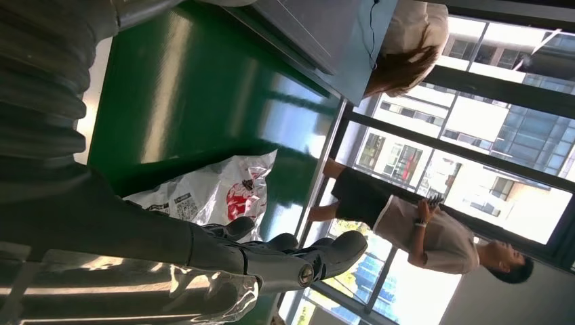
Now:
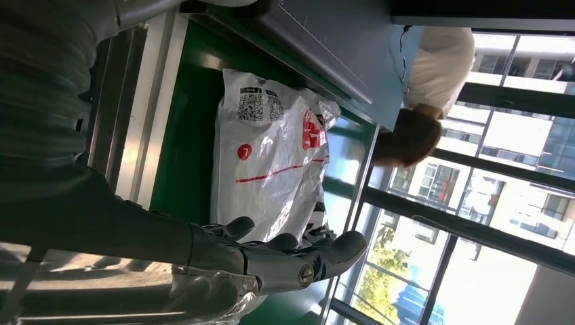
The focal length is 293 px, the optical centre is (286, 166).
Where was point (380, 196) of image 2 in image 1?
[346, 171]
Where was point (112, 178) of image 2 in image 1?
hidden
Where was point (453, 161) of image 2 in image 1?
[417, 141]
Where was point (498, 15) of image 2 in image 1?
out of view
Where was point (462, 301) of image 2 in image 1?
[414, 271]
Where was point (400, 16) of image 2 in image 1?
out of view
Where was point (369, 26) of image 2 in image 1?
out of view
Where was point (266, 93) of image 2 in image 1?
moved
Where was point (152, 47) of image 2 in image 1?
out of view
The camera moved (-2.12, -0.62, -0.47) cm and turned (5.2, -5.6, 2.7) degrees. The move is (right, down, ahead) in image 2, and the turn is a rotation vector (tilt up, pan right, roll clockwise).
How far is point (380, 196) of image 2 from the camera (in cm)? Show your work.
Match in image 1: (346, 171)
Lens distortion: small
With the camera's turn undone = (346, 171) rotated by (-5.2, 5.6, -2.7) degrees = (378, 195)
Disparity in x = 378 - 380 = -2 px, too small to triangulate
Estimated depth ~ 324.0 cm
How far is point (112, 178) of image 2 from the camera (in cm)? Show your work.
Match in image 1: hidden, so can't triangulate
Estimated depth ~ 28.9 cm
